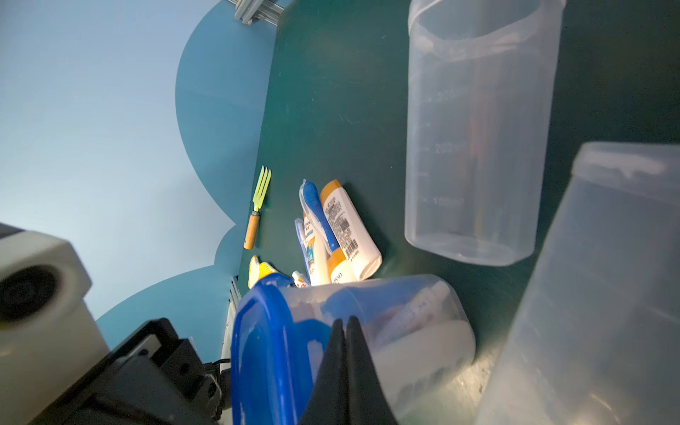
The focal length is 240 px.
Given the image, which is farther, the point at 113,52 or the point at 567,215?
the point at 113,52

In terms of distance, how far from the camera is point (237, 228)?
2.346ft

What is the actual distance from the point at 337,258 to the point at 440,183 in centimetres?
16.9

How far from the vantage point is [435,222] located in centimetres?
13.6

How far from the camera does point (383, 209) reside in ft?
0.836

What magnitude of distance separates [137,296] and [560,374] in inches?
33.14

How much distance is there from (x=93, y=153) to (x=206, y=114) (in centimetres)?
23.9

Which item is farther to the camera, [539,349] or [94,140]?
[94,140]

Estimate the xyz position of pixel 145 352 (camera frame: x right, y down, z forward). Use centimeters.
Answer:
(-11.5, 8.5, 14.1)

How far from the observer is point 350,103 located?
32.1 centimetres

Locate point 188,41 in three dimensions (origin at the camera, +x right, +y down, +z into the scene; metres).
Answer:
(-0.352, -0.338, 0.550)

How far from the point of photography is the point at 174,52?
0.541 m

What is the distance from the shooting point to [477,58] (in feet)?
0.396

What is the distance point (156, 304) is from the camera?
658 millimetres

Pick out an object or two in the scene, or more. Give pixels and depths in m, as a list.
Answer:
- toothbrush (330, 235): 0.297 m

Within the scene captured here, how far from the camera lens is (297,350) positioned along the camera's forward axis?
98 mm

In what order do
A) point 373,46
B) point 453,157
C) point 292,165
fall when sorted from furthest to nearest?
point 292,165
point 373,46
point 453,157

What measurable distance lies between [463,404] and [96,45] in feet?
2.563
